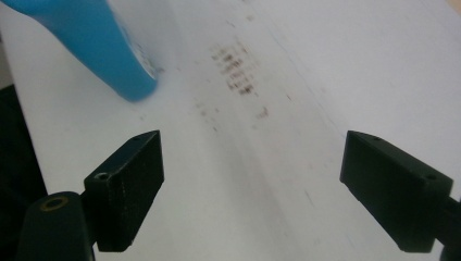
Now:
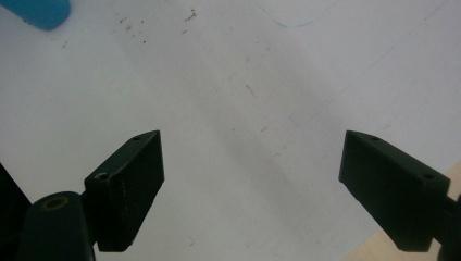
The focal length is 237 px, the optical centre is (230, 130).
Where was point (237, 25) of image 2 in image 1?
[304, 130]
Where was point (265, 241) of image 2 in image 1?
out of view
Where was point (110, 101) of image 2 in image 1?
[172, 178]
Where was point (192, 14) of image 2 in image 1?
[264, 112]
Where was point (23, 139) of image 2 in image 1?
hidden
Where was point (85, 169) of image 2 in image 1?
hidden
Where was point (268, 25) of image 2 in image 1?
[334, 136]
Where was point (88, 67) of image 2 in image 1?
hidden
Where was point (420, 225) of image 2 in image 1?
on the gripper
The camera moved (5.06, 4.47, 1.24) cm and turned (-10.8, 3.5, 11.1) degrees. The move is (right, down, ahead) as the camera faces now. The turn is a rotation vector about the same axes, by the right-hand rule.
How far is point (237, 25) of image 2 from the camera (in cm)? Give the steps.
Match in image 1: (304, 130)
Lens distortion: small
Corrected for the turn = (304, 130) rotated by (10.8, -3.5, -11.1) degrees = (284, 72)
Parallax in x = 284 - 237 = 47 px
Pixels from centre = 284 - 230 = 54 px
Depth = (focal length * move right - pixels from centre * move ahead) / parallax = (237 * 5.06 - 54 * 1.24) / 47 = (1199.22 - 66.96) / 47 = 1132.26 / 47 = 24.1 cm
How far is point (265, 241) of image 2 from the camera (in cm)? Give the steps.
Match in image 1: out of view, so can't triangulate
Depth by eye ~ 22.3 cm
